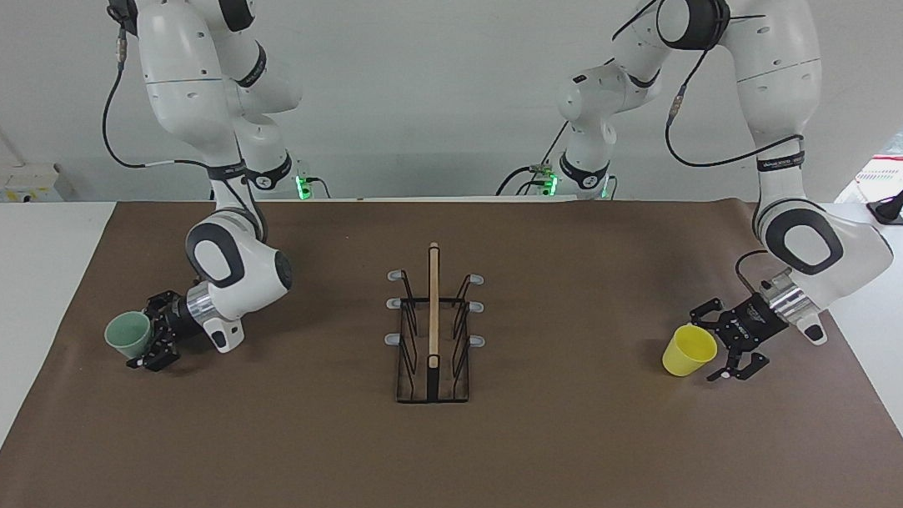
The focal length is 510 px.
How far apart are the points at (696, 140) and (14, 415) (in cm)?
215.6
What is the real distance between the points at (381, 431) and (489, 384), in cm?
22.0
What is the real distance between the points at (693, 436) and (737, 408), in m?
0.117
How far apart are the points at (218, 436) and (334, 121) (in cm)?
122.2
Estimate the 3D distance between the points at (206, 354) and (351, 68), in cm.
106.2
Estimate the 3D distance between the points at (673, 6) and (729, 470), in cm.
77.0
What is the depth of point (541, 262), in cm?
114.3
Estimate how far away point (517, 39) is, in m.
1.561
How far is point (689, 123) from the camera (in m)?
1.844
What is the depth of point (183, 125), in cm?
76.5
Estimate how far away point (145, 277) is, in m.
1.097
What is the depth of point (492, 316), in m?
1.056
